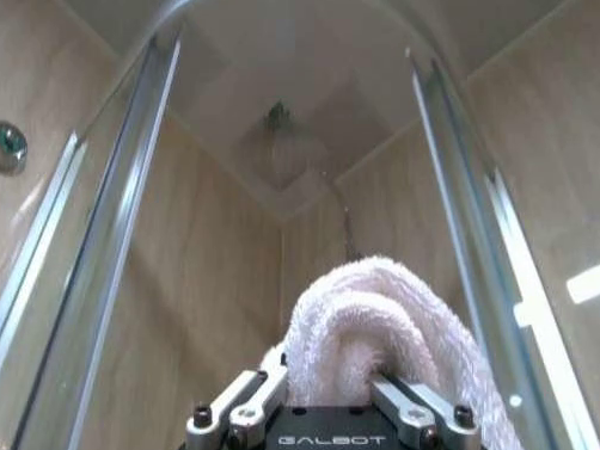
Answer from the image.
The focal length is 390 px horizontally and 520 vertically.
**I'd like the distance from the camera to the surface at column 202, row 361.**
119.6cm

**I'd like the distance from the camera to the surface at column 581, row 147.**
95.3cm

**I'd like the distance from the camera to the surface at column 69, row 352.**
46.9cm

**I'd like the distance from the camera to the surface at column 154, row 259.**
118.5cm

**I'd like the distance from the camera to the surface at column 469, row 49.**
129.4cm

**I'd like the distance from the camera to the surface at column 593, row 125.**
95.6cm

